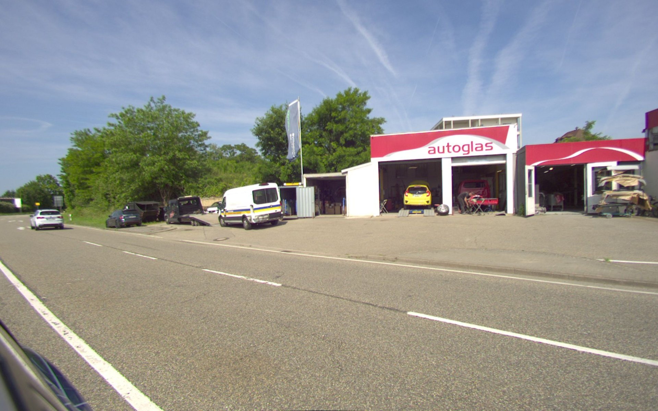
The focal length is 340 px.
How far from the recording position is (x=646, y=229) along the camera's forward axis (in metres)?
11.8

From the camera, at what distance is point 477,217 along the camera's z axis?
18.3 metres

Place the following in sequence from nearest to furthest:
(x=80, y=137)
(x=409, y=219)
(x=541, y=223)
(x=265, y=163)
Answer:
(x=541, y=223) < (x=409, y=219) < (x=265, y=163) < (x=80, y=137)

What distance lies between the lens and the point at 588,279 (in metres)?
6.75

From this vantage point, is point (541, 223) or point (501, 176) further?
point (501, 176)

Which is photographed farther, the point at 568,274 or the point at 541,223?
the point at 541,223

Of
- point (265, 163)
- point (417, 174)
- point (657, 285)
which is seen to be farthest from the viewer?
point (265, 163)

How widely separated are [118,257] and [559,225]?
54.8 ft

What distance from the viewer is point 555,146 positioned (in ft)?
54.6

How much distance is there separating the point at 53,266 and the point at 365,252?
9127 millimetres

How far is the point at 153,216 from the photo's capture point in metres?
32.2

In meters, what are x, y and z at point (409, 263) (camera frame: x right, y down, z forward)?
(2.33, 1.56, 9.32)

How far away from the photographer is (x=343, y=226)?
18.0m

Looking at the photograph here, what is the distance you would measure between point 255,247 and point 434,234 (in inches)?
289

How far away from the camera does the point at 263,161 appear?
3265cm

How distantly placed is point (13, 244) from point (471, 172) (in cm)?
2980

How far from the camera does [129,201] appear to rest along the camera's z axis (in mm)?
35034

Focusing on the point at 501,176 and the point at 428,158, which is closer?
the point at 428,158

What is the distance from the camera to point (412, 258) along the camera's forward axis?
952cm

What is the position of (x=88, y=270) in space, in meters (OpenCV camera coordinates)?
(-6.13, 1.68, 8.92)

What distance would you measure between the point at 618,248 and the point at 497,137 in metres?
10.5

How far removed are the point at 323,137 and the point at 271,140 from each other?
5074mm

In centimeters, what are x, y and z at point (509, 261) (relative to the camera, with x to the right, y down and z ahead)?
(457, 138, 843)
